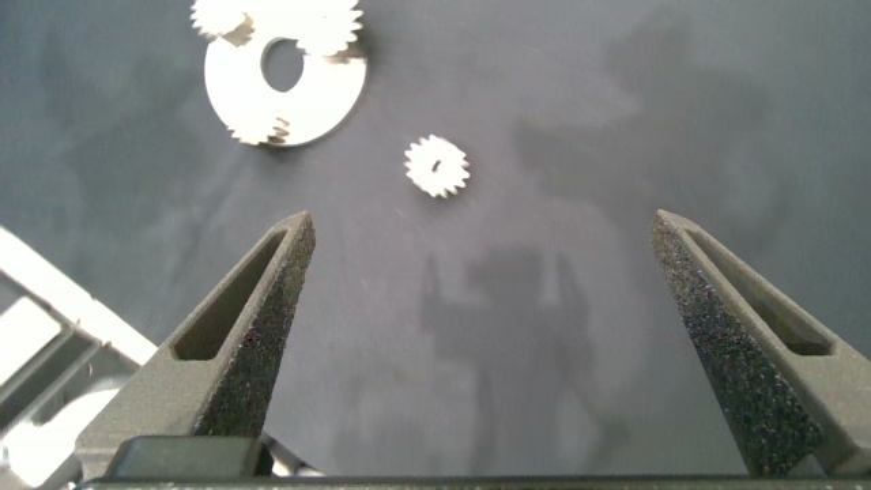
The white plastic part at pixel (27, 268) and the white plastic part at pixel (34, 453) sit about 17.8 cm from each other.
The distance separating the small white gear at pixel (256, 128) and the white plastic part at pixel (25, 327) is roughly 31.7 cm.
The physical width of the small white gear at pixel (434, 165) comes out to 4.8 cm.
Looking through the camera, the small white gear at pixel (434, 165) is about 33.5 cm away.
